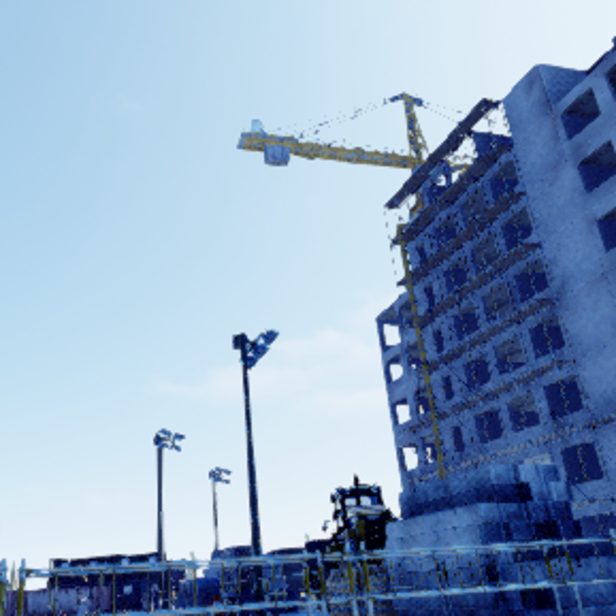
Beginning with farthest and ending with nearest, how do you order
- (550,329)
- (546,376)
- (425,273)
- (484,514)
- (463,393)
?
(425,273) → (463,393) → (550,329) → (546,376) → (484,514)

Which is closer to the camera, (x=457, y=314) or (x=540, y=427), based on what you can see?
(x=540, y=427)

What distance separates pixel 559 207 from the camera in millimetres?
45822

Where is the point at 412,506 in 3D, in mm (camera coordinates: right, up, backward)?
(2510, -4856, -18006)

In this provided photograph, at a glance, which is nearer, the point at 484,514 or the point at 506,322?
the point at 484,514

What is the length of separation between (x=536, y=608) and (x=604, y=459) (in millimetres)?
32399

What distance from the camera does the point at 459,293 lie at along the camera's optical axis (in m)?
52.8

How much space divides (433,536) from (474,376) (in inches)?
1423

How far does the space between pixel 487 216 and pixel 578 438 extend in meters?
16.4

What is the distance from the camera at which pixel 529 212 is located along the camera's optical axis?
4845 centimetres

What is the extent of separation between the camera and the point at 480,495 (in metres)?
15.5

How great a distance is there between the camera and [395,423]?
6494cm

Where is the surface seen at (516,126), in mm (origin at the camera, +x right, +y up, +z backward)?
(14796, 13296, -49806)

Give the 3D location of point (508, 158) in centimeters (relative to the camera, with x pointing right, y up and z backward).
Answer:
(1436, 1115, -5063)

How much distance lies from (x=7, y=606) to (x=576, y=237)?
60.0m

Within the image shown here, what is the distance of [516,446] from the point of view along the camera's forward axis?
47.3 metres

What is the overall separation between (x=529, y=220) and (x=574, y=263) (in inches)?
333

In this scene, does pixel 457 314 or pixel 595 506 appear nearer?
pixel 595 506

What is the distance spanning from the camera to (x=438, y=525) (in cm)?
1582

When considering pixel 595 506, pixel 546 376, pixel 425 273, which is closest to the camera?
pixel 595 506

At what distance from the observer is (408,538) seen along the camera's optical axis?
16900 mm

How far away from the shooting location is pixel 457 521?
1517 cm

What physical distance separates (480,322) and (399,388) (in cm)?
1365
